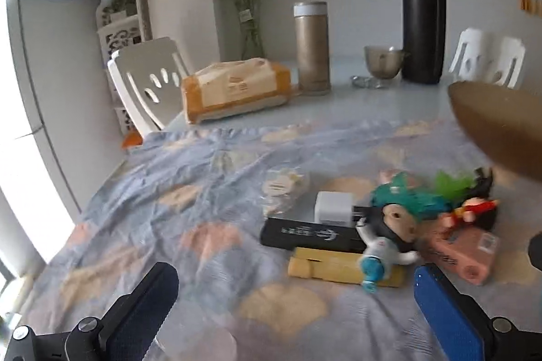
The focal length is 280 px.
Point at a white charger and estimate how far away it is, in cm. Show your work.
Position in the image: (332, 208)
Edge pixels: (314, 206), (353, 210)
Size in the image = √((353 − 314)² + (210 − 206)²) = 39 px
Physical size ≈ 3.1 cm
Distance from the camera = focal length × physical size / size in the image = 280 × 3.1 / 39 = 22.3 cm
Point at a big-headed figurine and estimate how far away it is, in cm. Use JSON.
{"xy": [388, 237], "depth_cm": 18.0}
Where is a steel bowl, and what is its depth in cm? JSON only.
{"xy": [381, 61], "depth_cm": 63.8}
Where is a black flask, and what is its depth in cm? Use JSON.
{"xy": [423, 15], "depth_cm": 53.8}
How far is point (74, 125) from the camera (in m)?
0.793
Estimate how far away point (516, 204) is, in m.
0.232
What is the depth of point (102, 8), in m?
0.754
